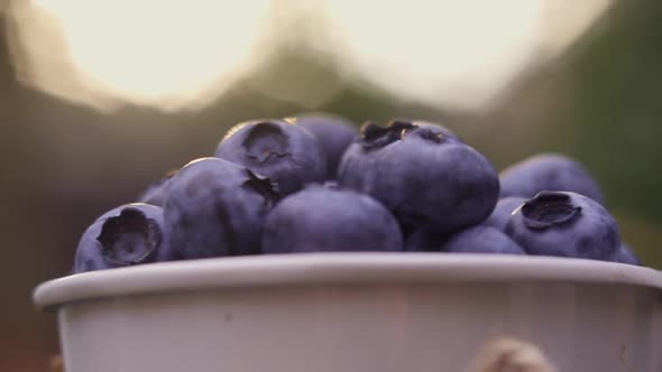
the blueberry at (422,175) length: 1.7 centimetres.
the blueberry at (422,175) ↔ the blueberry calyx crown at (394,133) distance: 1.1 centimetres.
